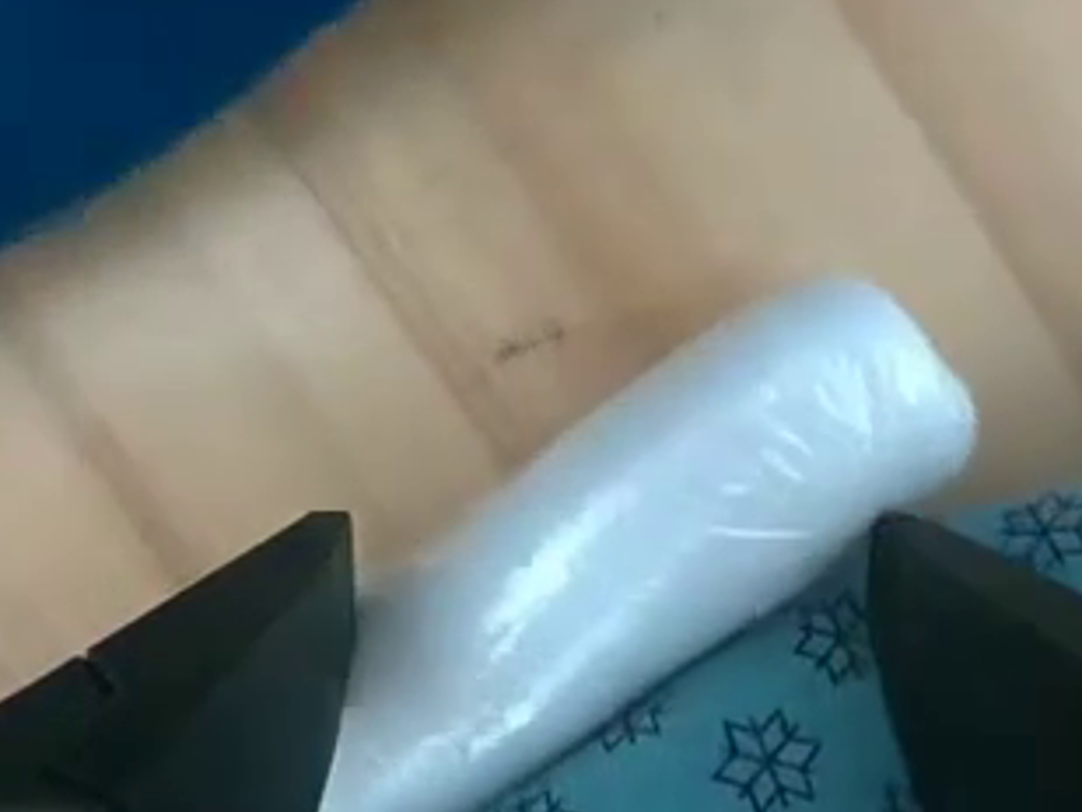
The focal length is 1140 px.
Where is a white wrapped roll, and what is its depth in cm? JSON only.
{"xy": [716, 488], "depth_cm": 10.1}
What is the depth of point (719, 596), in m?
0.102
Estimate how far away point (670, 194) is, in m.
0.120
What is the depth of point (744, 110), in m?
0.119
